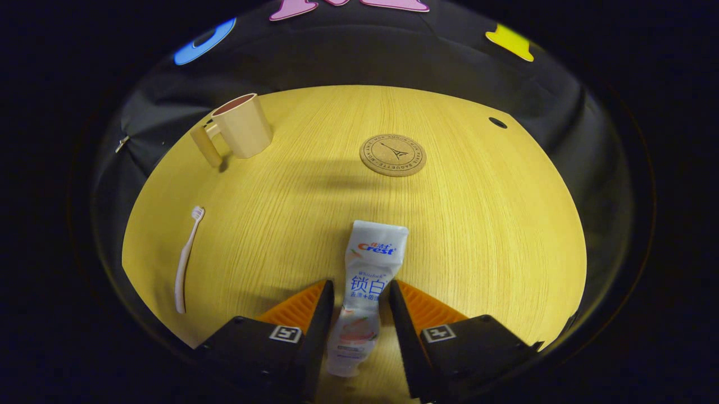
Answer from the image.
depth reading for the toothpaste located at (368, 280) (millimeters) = 129
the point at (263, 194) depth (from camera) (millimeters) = 202
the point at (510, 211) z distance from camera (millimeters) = 188
